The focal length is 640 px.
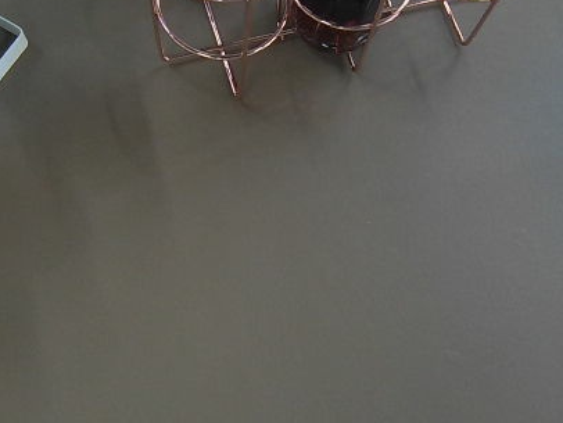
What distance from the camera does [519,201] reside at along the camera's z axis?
0.456m

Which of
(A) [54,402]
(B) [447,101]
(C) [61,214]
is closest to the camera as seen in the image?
(A) [54,402]

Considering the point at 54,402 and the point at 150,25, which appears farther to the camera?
the point at 150,25

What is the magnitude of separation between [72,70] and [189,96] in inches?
3.30

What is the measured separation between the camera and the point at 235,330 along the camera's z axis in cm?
40.7

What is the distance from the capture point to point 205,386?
39.4 cm

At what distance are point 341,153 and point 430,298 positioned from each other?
0.117 metres

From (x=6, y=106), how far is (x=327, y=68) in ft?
0.745

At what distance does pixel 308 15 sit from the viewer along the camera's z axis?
1.454 feet

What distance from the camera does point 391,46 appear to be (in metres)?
0.486

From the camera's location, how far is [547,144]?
18.61 inches

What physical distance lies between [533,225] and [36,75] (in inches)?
14.19

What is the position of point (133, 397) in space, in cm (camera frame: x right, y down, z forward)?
(-9.0, 11.3, 38.7)

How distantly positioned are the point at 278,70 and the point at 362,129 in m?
0.075

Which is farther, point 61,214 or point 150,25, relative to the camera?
point 150,25

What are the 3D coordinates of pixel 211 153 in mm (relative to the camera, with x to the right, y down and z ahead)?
(-48, -40, 444)

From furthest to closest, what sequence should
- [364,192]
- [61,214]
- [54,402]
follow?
[364,192], [61,214], [54,402]

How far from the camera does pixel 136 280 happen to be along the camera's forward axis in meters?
0.411

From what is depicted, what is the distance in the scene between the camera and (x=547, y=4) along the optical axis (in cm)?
51.2

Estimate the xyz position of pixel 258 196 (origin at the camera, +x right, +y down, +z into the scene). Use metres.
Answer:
(-0.016, -0.010, 0.438)

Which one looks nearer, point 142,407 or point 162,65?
point 142,407

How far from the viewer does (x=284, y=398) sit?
39.7 cm

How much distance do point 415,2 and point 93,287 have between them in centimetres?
31.8
